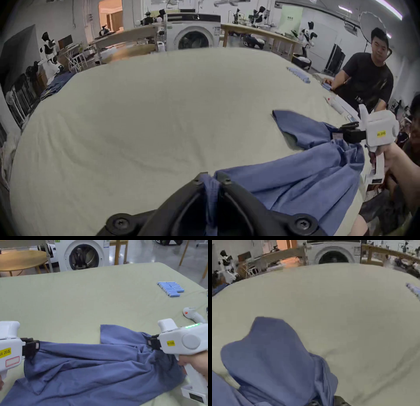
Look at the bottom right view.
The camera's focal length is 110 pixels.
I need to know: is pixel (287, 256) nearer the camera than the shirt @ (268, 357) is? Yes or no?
No.
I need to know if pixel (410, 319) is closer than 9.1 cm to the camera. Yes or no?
No.
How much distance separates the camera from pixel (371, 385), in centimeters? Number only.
11.4
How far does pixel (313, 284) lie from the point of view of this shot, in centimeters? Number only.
40.9
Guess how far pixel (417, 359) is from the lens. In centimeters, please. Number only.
12.7
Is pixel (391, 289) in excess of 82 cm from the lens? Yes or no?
No.
